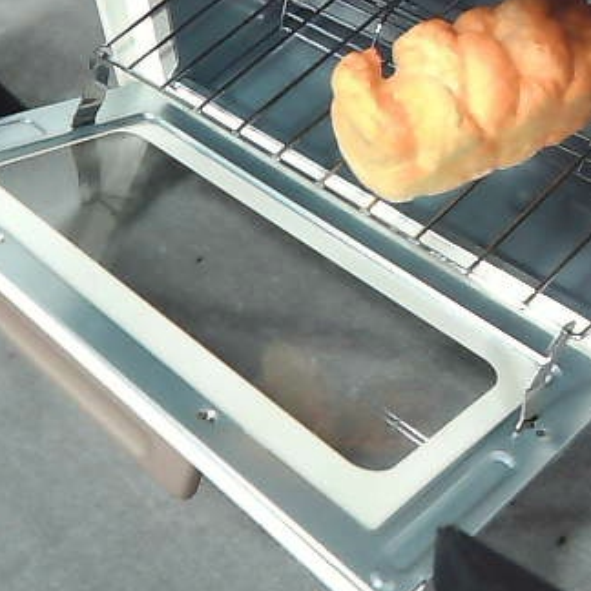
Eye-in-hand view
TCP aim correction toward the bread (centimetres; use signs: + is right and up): +10.7, +5.5
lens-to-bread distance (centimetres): 29.1
